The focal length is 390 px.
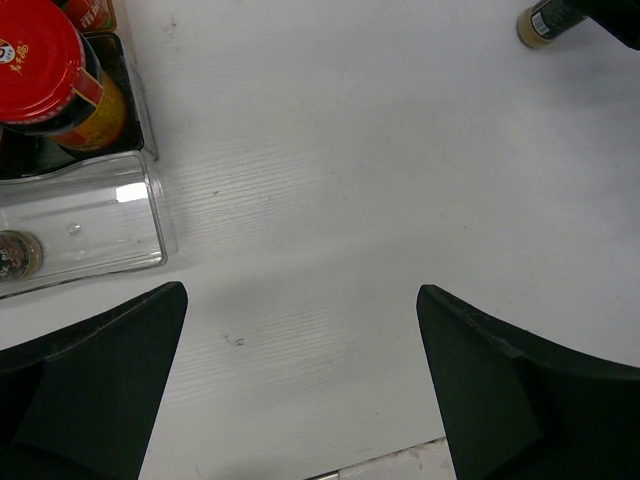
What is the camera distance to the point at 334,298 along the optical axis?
1.147 ft

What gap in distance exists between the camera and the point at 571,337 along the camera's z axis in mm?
389

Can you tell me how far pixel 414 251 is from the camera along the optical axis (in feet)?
1.184

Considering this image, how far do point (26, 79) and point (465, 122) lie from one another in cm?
33.5

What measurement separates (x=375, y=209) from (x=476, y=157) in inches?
4.40

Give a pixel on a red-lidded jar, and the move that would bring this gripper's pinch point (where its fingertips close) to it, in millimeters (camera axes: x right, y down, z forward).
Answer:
(39, 60), offset (-126, -106, 35)

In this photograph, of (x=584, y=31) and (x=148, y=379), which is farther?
(x=584, y=31)

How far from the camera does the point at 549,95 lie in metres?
0.380

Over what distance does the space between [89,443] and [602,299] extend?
0.461 meters

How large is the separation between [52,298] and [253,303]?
16.1cm

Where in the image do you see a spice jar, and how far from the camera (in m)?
(15, 258), 0.278 m

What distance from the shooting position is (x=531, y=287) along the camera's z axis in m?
0.381

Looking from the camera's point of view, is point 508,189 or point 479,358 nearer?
point 479,358

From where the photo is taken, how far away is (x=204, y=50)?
32.7cm

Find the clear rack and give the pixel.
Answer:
(101,225)

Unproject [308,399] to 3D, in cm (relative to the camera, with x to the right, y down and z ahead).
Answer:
(-0.7, 13.7, 34.8)

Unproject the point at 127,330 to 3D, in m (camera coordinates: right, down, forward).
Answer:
(-0.051, 0.023, 0.105)

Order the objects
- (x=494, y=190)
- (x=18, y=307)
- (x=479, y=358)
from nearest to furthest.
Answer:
(x=479, y=358), (x=18, y=307), (x=494, y=190)

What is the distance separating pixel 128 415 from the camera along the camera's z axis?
0.106 m

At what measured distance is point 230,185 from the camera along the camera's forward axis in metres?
0.333
